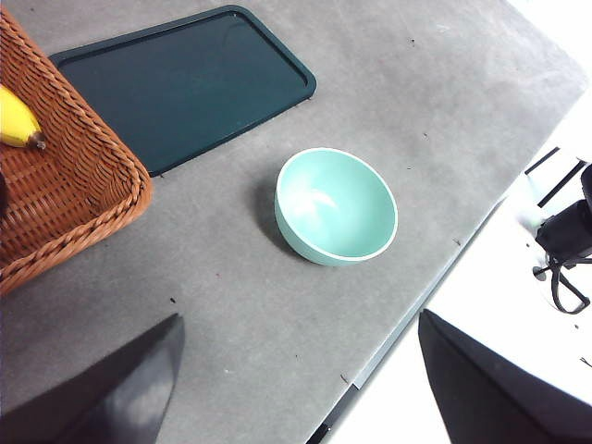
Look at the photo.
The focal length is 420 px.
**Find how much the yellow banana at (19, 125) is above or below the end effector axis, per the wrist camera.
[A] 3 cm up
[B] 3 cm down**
[A]

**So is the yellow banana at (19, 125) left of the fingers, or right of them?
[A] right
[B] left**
[B]

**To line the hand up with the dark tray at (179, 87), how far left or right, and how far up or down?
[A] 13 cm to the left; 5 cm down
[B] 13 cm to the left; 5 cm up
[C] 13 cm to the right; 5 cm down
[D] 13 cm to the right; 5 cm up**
[B]

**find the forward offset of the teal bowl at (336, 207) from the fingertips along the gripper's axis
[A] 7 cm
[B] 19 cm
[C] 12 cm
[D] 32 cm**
[D]

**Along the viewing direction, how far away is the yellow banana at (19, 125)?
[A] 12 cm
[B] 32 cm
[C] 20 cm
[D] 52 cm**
[B]

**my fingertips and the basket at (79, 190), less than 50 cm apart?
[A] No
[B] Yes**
[B]

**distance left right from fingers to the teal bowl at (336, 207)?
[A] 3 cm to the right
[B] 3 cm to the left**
[A]

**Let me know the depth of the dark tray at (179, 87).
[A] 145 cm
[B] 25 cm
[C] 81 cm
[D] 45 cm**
[D]

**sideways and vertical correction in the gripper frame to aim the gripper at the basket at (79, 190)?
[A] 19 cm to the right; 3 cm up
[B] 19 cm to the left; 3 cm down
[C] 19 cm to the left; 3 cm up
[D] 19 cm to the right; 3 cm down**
[B]

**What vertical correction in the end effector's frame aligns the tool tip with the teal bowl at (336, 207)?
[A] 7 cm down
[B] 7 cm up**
[A]

